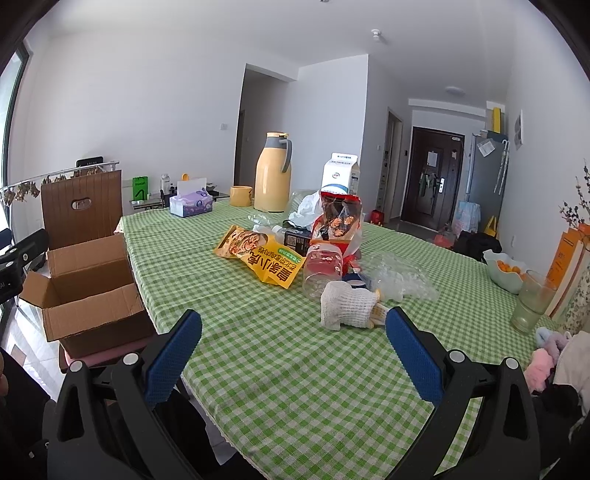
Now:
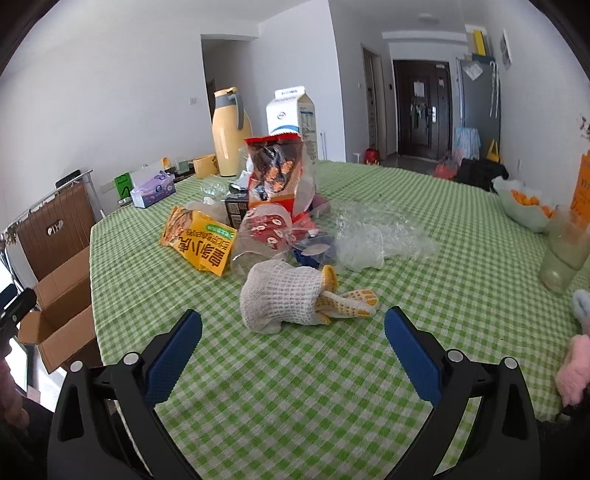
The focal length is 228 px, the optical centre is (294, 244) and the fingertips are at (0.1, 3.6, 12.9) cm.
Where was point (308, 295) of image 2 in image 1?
[369, 303]
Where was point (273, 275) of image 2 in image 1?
[344, 290]
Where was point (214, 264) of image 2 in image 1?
[281, 279]
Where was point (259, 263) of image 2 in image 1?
[333, 281]
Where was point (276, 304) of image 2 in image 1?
[345, 308]
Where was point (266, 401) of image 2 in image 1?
[329, 378]
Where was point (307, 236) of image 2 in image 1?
[352, 272]
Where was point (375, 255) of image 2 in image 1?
[398, 292]
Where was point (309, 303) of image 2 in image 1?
[368, 308]
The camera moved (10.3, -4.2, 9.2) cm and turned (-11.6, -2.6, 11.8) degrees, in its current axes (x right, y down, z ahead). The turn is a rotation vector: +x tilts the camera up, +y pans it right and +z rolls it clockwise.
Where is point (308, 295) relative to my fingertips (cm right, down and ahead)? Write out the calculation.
Same point in image 1: (369, 303)
Lens distortion: too large to triangulate
Estimated depth ≈ 18.2 cm
Right of the camera = (x − centre x) × depth / focal length = (308 − 294) × 18.2 / 228 = 1.1 cm
Down from the camera = (y − centre y) × depth / focal length = (295 − 244) × 18.2 / 228 = 4.1 cm
Offset = (right, down, depth) − fingertips = (1.1, 4.1, 18.2) − (0.1, 3.6, 12.9) = (1.0, 0.5, 5.3) cm
Between the fingers? no
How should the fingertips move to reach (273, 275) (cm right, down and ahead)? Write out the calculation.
Same point in image 1: (344, 290)
Lens distortion: small
Corrected for the turn = (344, 290) rotated by (11.6, 2.6, -11.8) degrees = (358, 232)
Disparity in x = 358 − 273 = 85 px
Pixels from centre = 358 − 294 = 64 px
Depth = (focal length × move right − pixels from centre × move ahead) / disparity = (228 × 10.3 − 64 × 9.2) / 85 = (2348.4 − 588.8) / 85 = 1759.6 / 85 = 20.7 cm
Right of the camera = (x − centre x) × depth / focal length = (273 − 294) × 20.7 / 228 = -1.9 cm
Down from the camera = (y − centre y) × depth / focal length = (275 − 244) × 20.7 / 228 = 2.8 cm
Offset = (right, down, depth) − fingertips = (-1.9, 2.8, 20.7) − (0.1, 3.6, 12.9) = (-2.0, -0.8, 7.8) cm
Between the fingers? no
